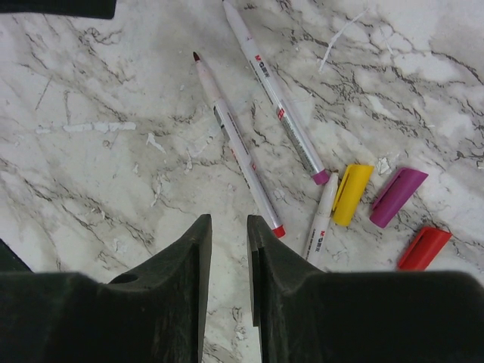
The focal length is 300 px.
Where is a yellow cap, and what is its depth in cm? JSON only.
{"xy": [352, 187], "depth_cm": 18.3}
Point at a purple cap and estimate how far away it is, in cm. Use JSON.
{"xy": [407, 179], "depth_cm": 17.6}
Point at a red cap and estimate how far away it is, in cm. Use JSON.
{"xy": [431, 240], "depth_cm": 18.0}
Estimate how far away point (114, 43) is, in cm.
20.9
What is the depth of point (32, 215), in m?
0.255
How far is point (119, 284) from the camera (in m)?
0.066
